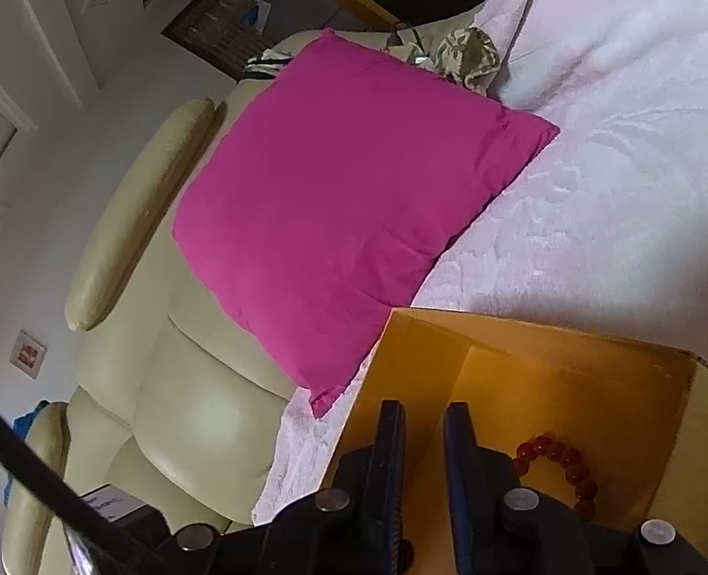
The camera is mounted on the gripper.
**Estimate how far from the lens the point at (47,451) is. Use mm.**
Roughly 800 millimetres.

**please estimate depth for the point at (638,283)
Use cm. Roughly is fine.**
19 centimetres or so.

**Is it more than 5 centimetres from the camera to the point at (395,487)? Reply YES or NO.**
YES

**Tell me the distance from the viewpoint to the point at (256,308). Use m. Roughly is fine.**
The camera is 0.48 metres from the point at (256,308).

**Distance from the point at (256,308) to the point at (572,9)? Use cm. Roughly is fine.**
Just about 47 centimetres.

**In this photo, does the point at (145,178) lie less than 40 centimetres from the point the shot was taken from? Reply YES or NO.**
NO

